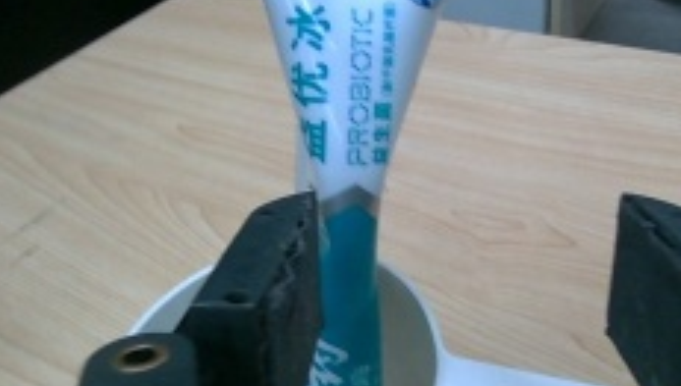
At which pixel can you see the tube, and how far away, in inches?
(358, 69), 3.8 in
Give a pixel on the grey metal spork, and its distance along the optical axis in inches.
This photo doesn't show any grey metal spork.
